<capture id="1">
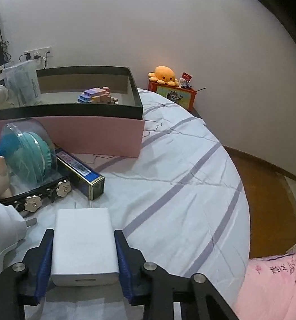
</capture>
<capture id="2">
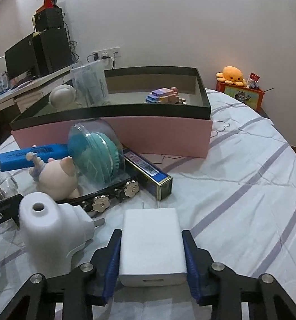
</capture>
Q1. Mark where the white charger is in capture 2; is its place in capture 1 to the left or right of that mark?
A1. left

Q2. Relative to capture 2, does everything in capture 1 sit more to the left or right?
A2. left

